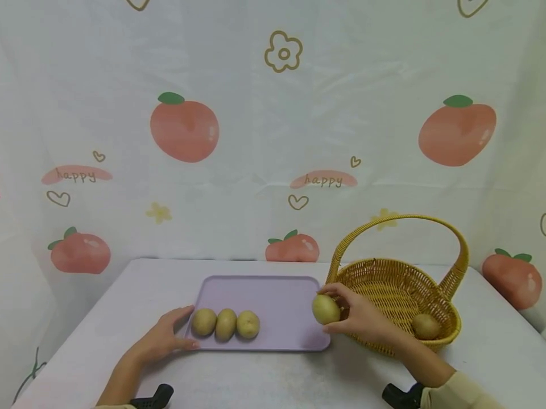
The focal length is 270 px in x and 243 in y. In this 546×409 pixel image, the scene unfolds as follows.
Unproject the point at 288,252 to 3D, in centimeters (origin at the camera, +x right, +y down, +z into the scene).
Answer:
(4.5, 15.3, 76.4)

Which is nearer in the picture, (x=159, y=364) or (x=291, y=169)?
(x=159, y=364)

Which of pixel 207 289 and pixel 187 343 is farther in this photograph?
pixel 207 289

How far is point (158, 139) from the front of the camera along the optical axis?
0.606m

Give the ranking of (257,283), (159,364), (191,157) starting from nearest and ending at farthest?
1. (159,364)
2. (191,157)
3. (257,283)

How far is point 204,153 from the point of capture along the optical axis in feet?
2.029

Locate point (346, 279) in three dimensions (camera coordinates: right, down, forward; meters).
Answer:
(0.182, 0.209, 0.661)

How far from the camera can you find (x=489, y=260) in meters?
0.728

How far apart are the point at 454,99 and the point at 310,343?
2.078 ft

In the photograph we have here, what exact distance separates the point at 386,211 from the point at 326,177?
20.4 centimetres

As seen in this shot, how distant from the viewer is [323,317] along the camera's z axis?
0.464 m

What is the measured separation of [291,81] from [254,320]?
55.5 cm

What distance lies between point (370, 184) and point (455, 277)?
0.281m

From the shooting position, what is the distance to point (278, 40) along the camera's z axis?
1.691 feet

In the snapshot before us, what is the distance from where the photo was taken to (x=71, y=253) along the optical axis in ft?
2.445

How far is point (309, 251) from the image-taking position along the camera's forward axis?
762mm

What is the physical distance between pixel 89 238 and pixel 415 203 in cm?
88.7

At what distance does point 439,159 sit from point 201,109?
0.553 meters

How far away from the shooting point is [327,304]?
470 millimetres

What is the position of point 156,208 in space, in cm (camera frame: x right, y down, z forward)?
(-30.9, 1.1, 70.1)

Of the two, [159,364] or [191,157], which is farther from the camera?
[191,157]

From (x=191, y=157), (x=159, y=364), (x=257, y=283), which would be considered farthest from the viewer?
(x=257, y=283)

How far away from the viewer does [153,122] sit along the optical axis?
0.588 meters
